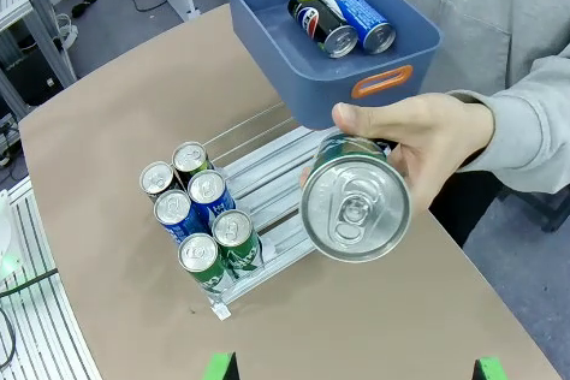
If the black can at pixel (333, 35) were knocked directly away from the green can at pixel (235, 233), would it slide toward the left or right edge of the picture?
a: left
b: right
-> b: right
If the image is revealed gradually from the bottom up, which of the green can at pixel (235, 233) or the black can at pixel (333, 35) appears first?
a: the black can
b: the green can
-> b: the green can
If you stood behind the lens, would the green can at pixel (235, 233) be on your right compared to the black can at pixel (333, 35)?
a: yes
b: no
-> b: no
